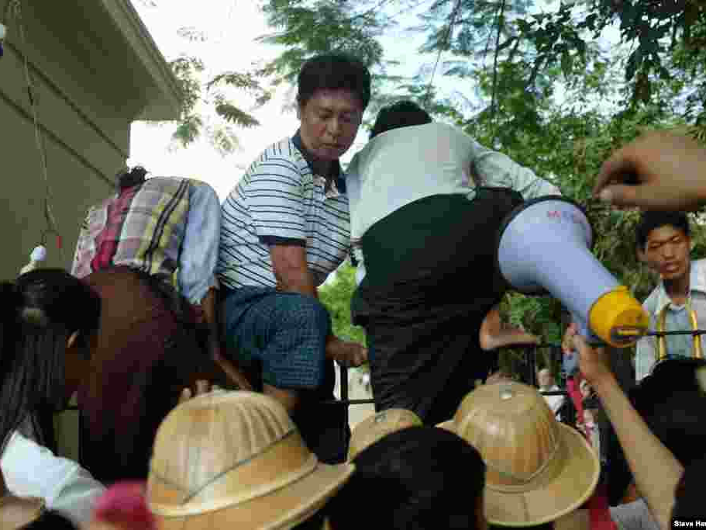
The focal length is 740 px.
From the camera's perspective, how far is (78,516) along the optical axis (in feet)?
5.32

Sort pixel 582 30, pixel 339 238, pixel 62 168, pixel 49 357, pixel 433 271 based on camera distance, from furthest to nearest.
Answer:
pixel 62 168 → pixel 582 30 → pixel 339 238 → pixel 433 271 → pixel 49 357

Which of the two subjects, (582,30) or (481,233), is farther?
(582,30)

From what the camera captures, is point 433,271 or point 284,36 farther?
point 284,36

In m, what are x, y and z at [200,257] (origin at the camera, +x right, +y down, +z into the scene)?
(-0.52, -0.03, 2.52)

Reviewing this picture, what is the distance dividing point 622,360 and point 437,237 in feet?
4.73

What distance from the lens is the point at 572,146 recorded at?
11802 millimetres

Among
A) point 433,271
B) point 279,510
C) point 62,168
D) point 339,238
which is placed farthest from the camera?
point 62,168

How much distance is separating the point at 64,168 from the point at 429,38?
2.66m

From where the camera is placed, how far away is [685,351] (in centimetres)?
351

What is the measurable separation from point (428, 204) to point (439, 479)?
136 centimetres

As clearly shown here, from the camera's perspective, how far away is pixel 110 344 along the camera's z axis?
212cm

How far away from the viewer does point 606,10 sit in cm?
389

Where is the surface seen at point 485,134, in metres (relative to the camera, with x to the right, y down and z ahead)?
(0.99, -0.97, 5.56)

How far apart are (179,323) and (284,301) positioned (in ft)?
1.22

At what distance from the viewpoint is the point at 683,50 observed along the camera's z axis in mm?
5247

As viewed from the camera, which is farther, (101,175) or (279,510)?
(101,175)

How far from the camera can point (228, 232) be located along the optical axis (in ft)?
8.81

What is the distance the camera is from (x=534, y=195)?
2.57 m

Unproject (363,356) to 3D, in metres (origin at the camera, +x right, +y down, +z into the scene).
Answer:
(0.04, 0.30, 2.48)

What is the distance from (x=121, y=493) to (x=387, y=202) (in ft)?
4.82

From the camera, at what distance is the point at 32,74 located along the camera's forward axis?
4.65 m

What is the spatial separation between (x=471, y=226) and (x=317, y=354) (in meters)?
0.64
